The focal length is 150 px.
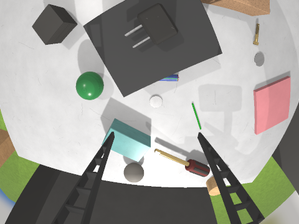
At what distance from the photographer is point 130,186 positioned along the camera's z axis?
2.114 ft

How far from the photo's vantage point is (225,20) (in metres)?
0.18

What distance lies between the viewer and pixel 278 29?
0.551 feet

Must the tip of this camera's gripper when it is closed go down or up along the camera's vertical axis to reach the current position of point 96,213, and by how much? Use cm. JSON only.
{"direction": "down", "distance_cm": 39.4}

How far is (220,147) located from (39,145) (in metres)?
0.43

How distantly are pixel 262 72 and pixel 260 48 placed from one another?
0.145ft

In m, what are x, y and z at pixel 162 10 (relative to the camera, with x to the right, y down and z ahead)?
(0.010, -0.079, 0.097)

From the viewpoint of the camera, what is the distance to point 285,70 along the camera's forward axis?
202 mm

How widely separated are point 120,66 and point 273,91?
279mm

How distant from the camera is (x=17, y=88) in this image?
0.23 m

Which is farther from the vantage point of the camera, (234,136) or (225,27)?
(234,136)

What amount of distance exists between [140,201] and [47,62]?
0.63 m

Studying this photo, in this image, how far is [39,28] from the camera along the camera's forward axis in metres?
0.14

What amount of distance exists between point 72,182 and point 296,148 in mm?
1002

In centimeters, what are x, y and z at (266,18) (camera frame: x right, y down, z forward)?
(20.3, -16.2, 16.3)

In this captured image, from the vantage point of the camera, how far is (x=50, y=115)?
0.25m

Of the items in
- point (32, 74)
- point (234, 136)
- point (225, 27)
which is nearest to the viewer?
point (225, 27)

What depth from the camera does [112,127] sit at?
22.9cm

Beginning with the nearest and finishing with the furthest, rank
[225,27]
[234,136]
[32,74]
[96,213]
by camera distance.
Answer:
1. [225,27]
2. [32,74]
3. [234,136]
4. [96,213]

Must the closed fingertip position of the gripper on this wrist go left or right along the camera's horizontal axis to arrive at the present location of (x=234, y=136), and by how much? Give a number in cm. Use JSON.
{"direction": "right", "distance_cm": 16.9}

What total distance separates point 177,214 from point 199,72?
23.69 inches

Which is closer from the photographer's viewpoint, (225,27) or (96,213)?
(225,27)

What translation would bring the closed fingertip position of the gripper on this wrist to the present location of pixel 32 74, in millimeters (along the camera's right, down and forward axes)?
(-232, -99, 46)

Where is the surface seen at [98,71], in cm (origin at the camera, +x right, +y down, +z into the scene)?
(-8.0, -6.4, 21.6)

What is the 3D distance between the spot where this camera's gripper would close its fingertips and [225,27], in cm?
19.1

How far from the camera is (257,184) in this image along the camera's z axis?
184.7cm
